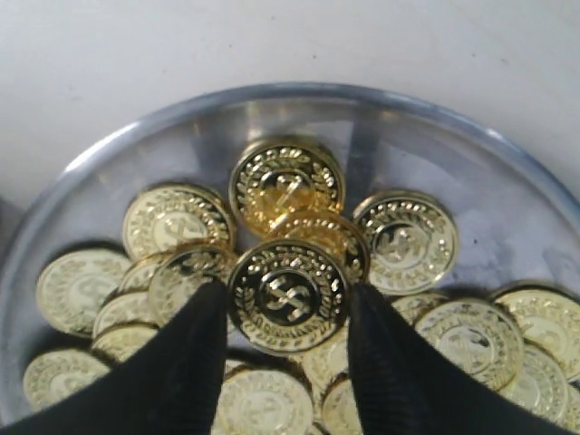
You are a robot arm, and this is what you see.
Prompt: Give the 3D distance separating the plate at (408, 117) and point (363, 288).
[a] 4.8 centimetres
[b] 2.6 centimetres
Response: a

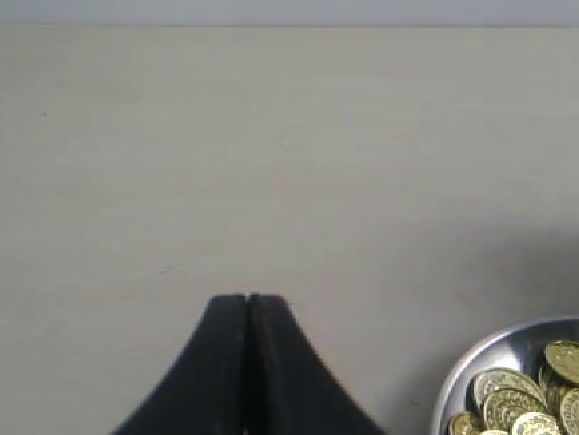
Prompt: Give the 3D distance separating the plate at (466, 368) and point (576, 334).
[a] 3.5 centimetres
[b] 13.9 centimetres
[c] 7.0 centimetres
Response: c

